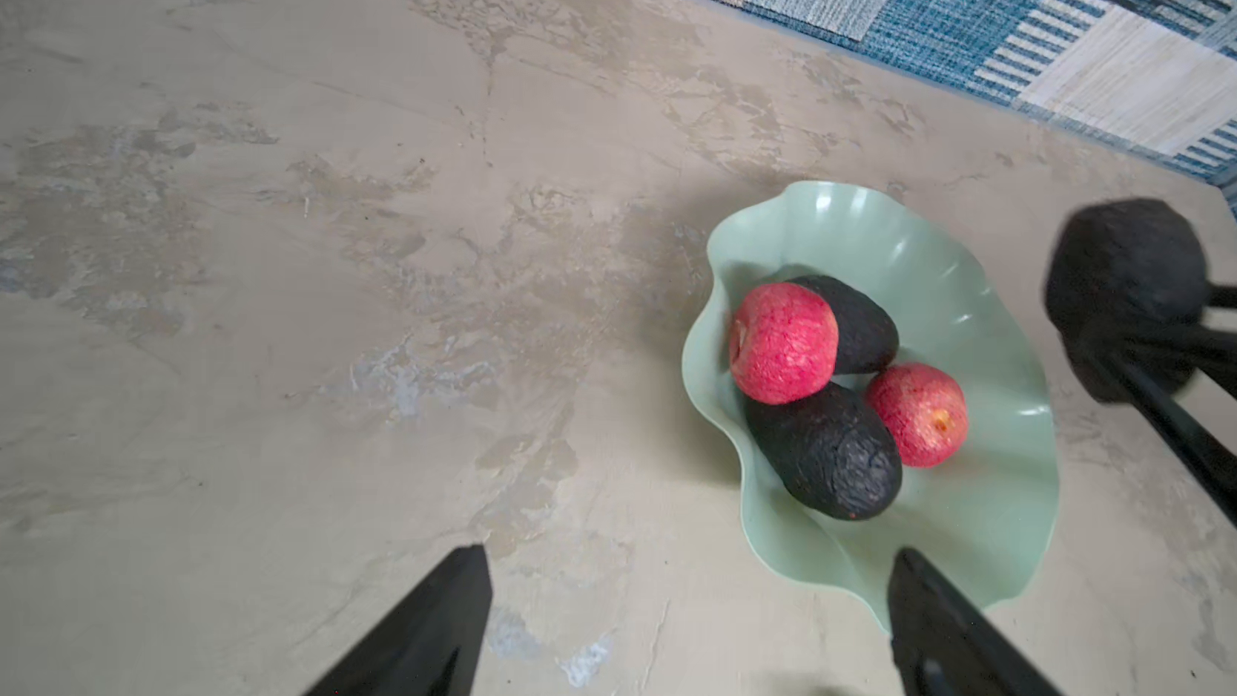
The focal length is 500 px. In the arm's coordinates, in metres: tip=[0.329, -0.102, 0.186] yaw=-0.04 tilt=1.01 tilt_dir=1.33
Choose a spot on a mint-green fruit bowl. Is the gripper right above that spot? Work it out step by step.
Mint-green fruit bowl: at (976, 510)
Spot straight below the gripper: (568, 591)
Gap right in the image ≈ 0.222 m
Gap up in the image ≈ 0.036 m
Image right, in the arm's axes = (cos(yaw), sin(yaw)) = (cos(-0.04), sin(-0.04)) = (0.999, -0.040)
Image up, in the arm's axes = (-sin(yaw), cos(yaw)) = (0.040, 0.999)
Move = gap right × image right + gap up × image up = 0.222 × (0.999, -0.040) + 0.036 × (0.040, 0.999) = (0.223, 0.027) m
Goal = tip + move = (0.329, -0.102) + (0.223, 0.027) = (0.552, -0.075) m
Distance to move = √(0.223² + 0.027²) = 0.225 m
Lined up (within 0.02 m)? 0.225 ≥ 0.02, so no
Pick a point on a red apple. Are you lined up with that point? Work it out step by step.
Red apple: at (916, 395)
Spot straight below the gripper: (568, 591)
Gap right in the image ≈ 0.179 m
Gap up in the image ≈ 0.089 m
Image right, in the arm's axes = (cos(yaw), sin(yaw)) = (cos(-0.04), sin(-0.04)) = (0.999, -0.040)
Image up, in the arm's axes = (-sin(yaw), cos(yaw)) = (0.040, 0.999)
Move = gap right × image right + gap up × image up = 0.179 × (0.999, -0.040) + 0.089 × (0.040, 0.999) = (0.182, 0.082) m
Goal = tip + move = (0.329, -0.102) + (0.182, 0.082) = (0.511, -0.020) m
Distance to move = √(0.182² + 0.082²) = 0.200 m
Lined up (within 0.02 m)? 0.200 ≥ 0.02, so no
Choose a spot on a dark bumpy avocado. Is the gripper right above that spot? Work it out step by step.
Dark bumpy avocado: at (828, 445)
Spot straight below the gripper: (568, 591)
Gap right in the image ≈ 0.113 m
Gap up in the image ≈ 0.058 m
Image right, in the arm's axes = (cos(yaw), sin(yaw)) = (cos(-0.04), sin(-0.04)) = (0.999, -0.040)
Image up, in the arm's axes = (-sin(yaw), cos(yaw)) = (0.040, 0.999)
Move = gap right × image right + gap up × image up = 0.113 × (0.999, -0.040) + 0.058 × (0.040, 0.999) = (0.115, 0.053) m
Goal = tip + move = (0.329, -0.102) + (0.115, 0.053) = (0.444, -0.049) m
Distance to move = √(0.115² + 0.053²) = 0.127 m
Lined up (within 0.02 m)? 0.127 ≥ 0.02, so no
